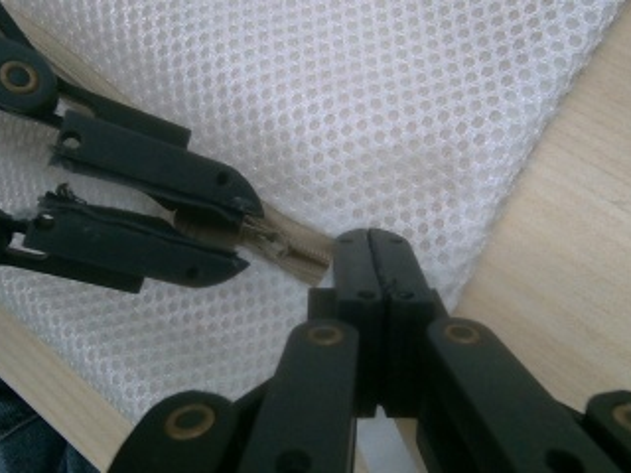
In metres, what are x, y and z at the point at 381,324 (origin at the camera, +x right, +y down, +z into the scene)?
(0.010, 0.013, 0.065)

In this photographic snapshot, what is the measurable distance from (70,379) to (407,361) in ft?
0.379

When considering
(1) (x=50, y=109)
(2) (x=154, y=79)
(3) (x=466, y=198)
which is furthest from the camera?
(2) (x=154, y=79)

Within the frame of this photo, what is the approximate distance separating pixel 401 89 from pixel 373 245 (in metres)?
0.047

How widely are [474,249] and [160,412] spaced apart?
80mm

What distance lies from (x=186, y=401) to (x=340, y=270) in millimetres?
34

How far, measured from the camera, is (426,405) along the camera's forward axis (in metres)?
0.065

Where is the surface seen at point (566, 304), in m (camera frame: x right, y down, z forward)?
(0.062, 0.017, 0.102)

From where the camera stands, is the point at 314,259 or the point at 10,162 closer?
the point at 314,259

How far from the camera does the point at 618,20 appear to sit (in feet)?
0.332

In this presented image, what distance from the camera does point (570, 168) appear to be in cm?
10.3

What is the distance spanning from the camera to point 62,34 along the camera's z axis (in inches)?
5.42

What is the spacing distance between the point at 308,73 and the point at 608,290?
0.308ft

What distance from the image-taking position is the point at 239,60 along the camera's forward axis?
12.2cm

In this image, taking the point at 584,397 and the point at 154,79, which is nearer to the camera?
the point at 584,397

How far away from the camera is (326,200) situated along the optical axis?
0.369ft

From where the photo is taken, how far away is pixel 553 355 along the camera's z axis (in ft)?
0.338

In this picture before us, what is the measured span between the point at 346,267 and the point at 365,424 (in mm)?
41

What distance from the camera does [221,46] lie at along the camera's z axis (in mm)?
123

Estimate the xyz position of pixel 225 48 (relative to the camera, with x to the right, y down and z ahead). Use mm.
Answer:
(-25, -54, 123)

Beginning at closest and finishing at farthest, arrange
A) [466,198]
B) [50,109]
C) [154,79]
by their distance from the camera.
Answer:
[50,109] < [466,198] < [154,79]

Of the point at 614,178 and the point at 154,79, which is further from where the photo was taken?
the point at 154,79

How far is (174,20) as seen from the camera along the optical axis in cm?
12.8
